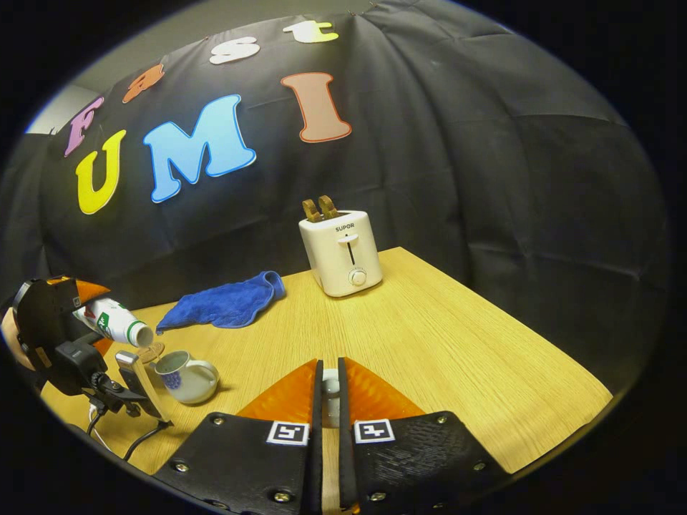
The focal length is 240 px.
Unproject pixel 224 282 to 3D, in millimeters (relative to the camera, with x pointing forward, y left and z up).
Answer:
(641, 370, -86)

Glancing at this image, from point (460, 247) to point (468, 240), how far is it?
3.3 centimetres

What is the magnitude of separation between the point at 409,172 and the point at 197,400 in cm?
73.7

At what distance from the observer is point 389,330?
0.967 feet

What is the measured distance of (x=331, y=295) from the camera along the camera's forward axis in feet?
1.439

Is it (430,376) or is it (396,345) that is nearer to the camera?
(430,376)

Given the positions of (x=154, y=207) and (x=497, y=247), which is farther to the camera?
(x=154, y=207)

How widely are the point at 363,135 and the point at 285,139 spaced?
0.236 meters

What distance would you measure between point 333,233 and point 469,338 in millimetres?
286

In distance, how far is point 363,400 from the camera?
0.089 metres

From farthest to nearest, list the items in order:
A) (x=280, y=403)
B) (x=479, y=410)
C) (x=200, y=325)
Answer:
(x=200, y=325), (x=479, y=410), (x=280, y=403)

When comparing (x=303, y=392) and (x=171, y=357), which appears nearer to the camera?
(x=303, y=392)

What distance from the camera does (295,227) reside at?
25.52 inches

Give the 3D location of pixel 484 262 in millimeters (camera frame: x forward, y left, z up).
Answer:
(496, -355, -10)

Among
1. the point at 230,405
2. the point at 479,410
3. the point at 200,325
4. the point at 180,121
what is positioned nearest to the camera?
the point at 479,410

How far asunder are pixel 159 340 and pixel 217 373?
1.078 ft

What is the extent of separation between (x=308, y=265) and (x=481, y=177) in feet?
1.825

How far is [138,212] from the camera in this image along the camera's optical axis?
0.511 m

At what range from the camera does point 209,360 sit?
29.2 centimetres

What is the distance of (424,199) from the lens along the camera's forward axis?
603 millimetres

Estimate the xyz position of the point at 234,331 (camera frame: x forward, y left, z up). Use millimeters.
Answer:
(386, 209, -163)

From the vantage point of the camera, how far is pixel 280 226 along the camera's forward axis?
63.7 cm

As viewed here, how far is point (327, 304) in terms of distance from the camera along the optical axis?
43.1cm
